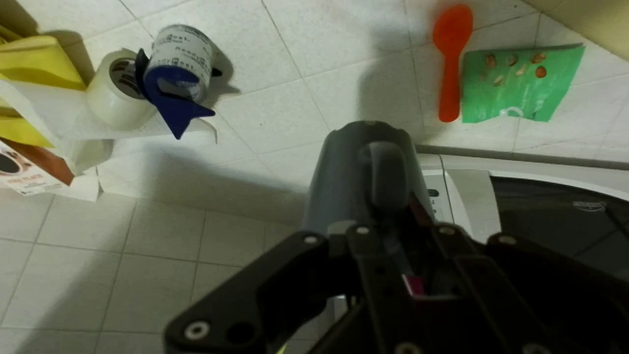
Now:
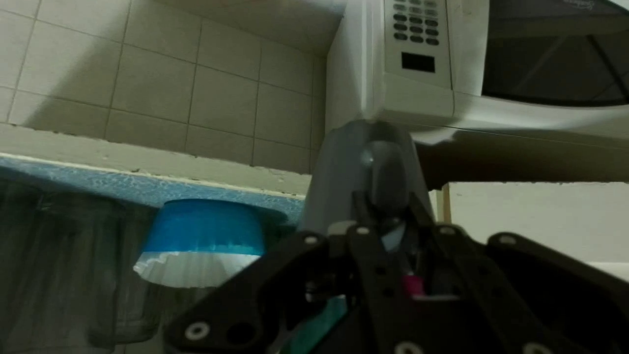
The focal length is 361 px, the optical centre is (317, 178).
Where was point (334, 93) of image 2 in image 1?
hidden
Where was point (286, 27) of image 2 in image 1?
[289, 212]
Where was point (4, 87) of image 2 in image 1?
out of view
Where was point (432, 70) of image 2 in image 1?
hidden
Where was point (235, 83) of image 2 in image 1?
hidden
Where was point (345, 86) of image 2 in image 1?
hidden
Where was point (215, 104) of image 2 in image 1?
hidden
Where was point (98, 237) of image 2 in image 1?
out of view
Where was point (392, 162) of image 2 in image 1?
moved
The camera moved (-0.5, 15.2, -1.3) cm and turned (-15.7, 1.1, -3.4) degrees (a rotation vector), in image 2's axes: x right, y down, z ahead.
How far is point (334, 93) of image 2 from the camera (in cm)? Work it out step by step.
Same point in image 1: hidden, so can't triangulate
Depth by eye ≈ 58.8 cm
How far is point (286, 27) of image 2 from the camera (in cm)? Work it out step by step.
Same point in image 1: (289, 212)
Lens distortion: small
With the camera's turn undone = (289, 212) rotated by (15.7, -1.1, 3.4) degrees = (283, 110)
Disparity in y = 110 - 27 = 83 px
Pixels from centre = 110 - 178 = -68 px
Depth = (focal length * move down - pixels from centre * move ahead) / disparity = (361 * 15.2 - (-68) * (-1.3)) / 83 = (5487.2 - 88.4) / 83 = 5398.8 / 83 = 65.0 cm
